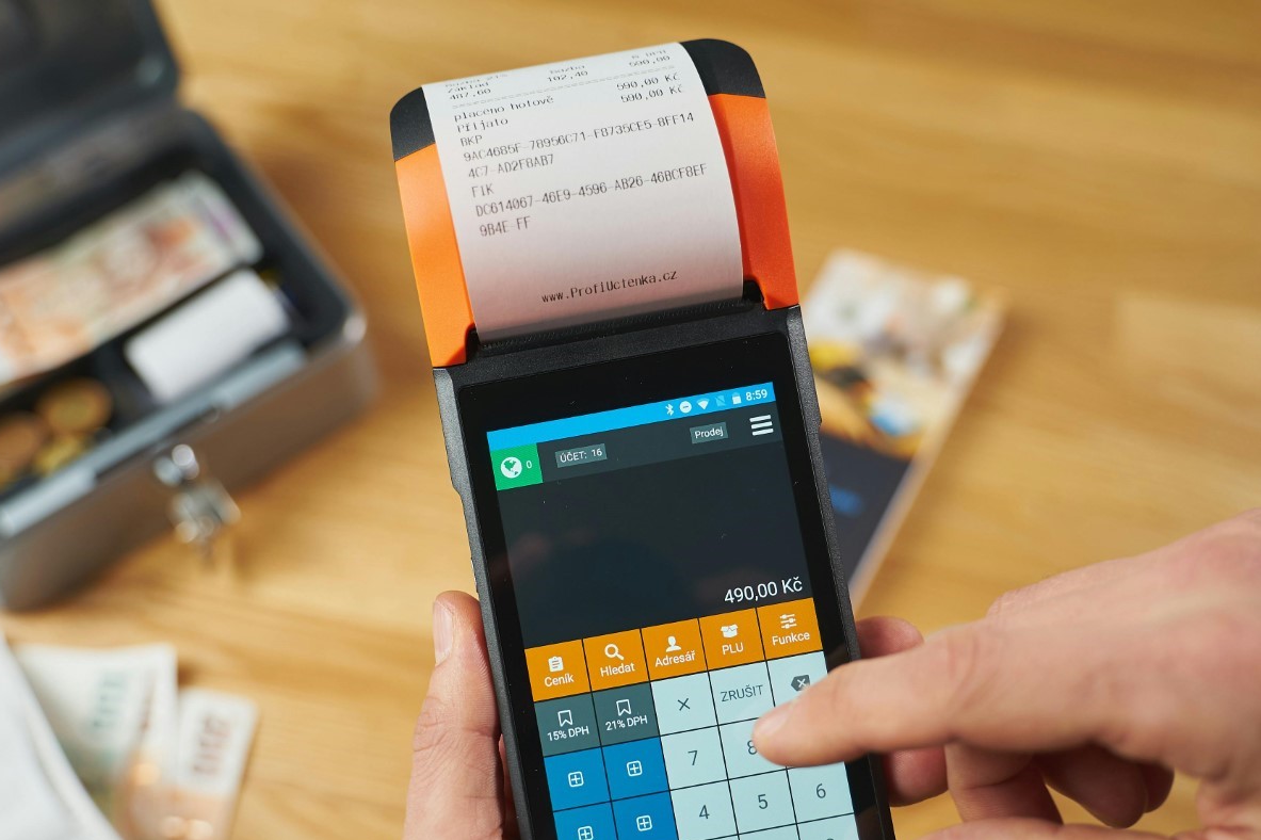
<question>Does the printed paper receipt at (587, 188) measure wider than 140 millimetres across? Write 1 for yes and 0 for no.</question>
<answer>0</answer>
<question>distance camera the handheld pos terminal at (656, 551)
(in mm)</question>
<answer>That's 376 millimetres.</answer>
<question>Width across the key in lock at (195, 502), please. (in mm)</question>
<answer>Somewhere near 20 millimetres.</answer>
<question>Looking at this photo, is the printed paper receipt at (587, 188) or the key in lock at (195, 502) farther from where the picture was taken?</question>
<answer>The key in lock is more distant.</answer>
